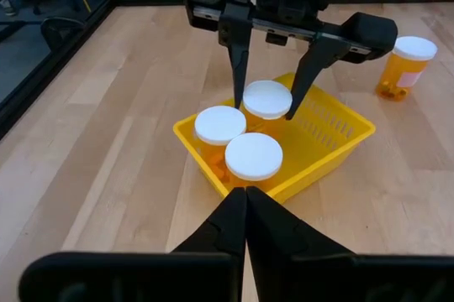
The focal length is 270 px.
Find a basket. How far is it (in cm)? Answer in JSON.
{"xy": [327, 129], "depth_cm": 28.2}
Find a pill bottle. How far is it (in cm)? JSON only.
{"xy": [414, 49], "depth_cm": 30.6}
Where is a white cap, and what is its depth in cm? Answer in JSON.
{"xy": [254, 153], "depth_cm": 20.5}
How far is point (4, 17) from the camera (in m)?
2.864
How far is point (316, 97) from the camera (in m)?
0.281
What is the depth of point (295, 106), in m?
0.248
